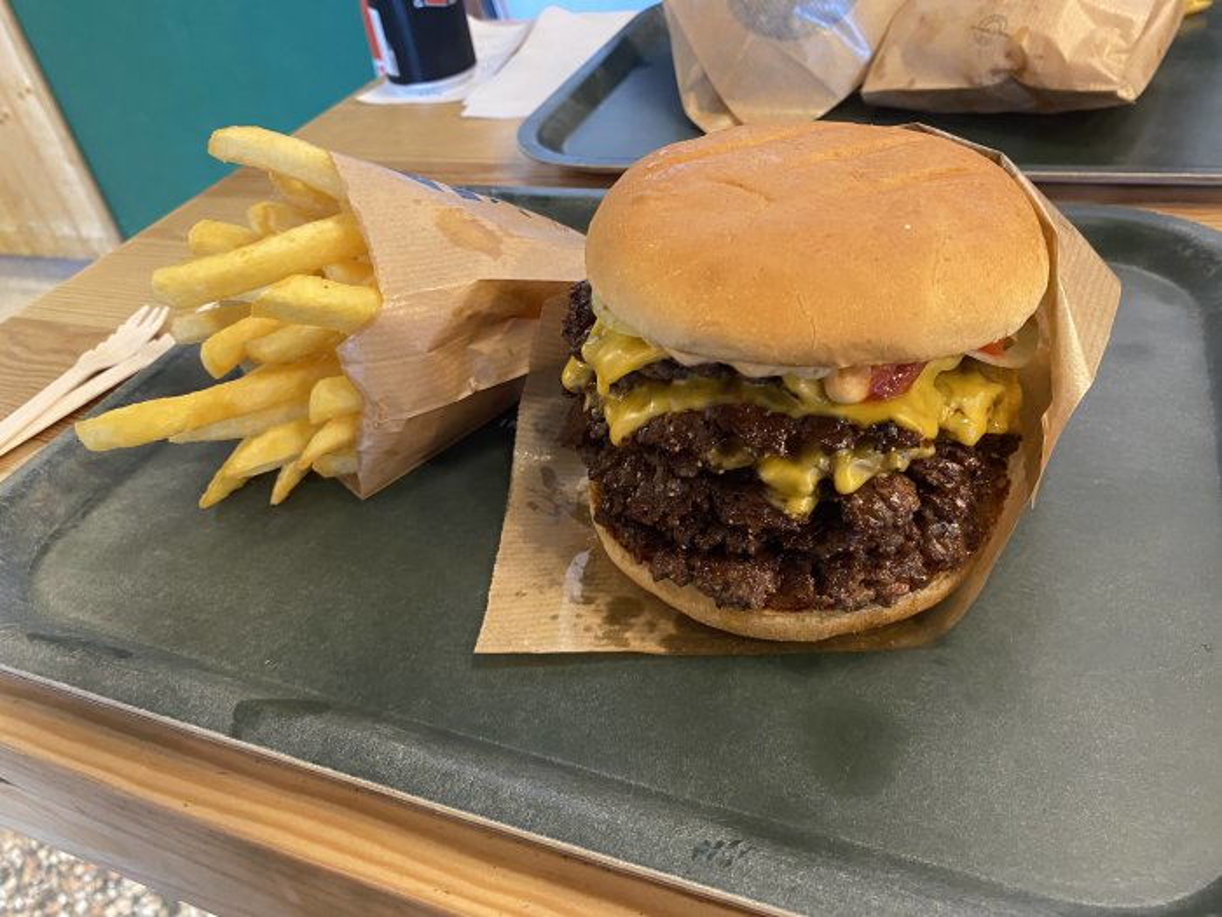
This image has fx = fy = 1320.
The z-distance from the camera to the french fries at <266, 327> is 388 mm.
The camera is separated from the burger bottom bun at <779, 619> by 338 mm.
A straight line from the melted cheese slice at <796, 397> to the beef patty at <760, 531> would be 36 mm long.
